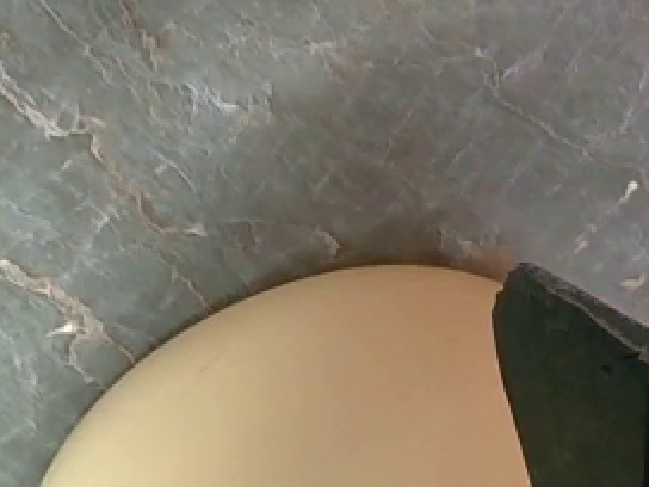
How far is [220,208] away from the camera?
25.2 cm

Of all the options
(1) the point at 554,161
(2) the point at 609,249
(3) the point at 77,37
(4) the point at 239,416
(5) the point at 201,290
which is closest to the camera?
(3) the point at 77,37

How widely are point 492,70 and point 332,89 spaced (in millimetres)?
49

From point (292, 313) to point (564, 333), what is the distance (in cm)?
13.9

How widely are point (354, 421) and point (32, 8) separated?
0.12 m

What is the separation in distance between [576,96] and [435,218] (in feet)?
0.18

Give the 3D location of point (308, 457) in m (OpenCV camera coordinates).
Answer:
(-0.004, 0.049, 0.222)

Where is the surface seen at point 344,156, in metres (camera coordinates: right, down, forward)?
(0.005, -0.024, 0.259)

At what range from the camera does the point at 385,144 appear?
262mm

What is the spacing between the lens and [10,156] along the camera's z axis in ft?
0.71

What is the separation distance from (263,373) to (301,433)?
22 mm

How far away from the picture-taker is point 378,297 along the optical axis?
10.48 inches

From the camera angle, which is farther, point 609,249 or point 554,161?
point 609,249

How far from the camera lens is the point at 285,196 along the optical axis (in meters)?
0.26

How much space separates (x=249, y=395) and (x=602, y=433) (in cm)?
13.7

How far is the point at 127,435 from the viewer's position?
248 millimetres

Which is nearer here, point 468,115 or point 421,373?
point 421,373

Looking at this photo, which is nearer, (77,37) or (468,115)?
(77,37)

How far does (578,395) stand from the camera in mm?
120

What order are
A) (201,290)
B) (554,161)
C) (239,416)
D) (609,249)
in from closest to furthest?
(239,416) → (201,290) → (554,161) → (609,249)

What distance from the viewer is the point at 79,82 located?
21.2 cm

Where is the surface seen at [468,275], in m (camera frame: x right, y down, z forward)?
(0.043, 0.009, 0.290)

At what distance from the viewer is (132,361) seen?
274mm
